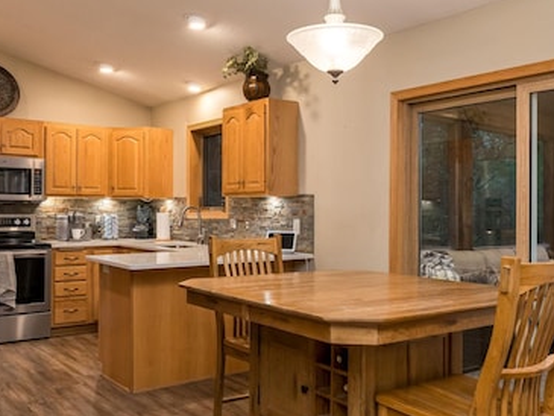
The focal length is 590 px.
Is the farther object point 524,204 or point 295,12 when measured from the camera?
point 295,12

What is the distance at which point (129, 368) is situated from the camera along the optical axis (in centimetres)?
406

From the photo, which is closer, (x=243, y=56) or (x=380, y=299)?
(x=380, y=299)

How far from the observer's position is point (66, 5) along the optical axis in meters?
4.79

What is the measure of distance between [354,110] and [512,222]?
1.51 m

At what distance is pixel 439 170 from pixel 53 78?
15.0 feet

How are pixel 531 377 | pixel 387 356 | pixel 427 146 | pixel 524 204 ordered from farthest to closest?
pixel 427 146 > pixel 524 204 > pixel 387 356 > pixel 531 377

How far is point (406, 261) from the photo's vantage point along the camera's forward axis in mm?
4031

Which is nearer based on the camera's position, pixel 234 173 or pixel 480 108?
pixel 480 108

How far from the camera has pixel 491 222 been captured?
3.57 metres

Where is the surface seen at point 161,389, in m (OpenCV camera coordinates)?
(-0.79, 1.26, 4.13)

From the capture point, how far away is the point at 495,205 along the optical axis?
354 centimetres

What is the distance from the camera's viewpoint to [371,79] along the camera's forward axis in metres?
4.25

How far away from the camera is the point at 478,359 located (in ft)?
11.2

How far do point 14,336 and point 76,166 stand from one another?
183 cm

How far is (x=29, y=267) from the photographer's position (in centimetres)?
566

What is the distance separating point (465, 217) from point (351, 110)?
1.24 metres

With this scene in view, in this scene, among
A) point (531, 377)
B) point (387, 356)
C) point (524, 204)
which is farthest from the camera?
point (524, 204)

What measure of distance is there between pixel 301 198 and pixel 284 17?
148cm

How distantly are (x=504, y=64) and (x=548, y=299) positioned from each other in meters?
2.01

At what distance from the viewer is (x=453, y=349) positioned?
2363 millimetres

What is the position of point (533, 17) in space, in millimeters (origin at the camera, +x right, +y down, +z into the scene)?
(1416, -1050, 3192)

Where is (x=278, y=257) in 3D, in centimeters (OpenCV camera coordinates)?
(1, 28, 340)
